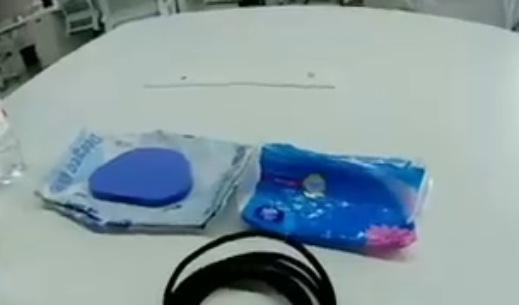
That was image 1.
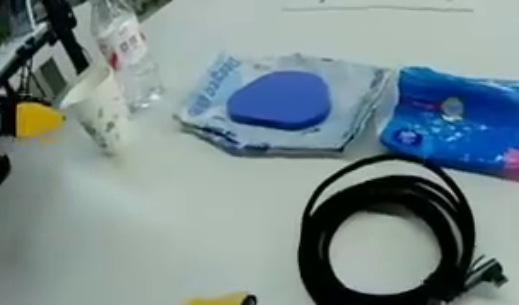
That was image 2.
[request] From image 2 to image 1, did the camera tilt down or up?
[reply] up
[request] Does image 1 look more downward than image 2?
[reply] no
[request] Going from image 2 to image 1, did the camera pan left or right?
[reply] right
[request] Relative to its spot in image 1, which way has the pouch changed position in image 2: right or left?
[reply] right
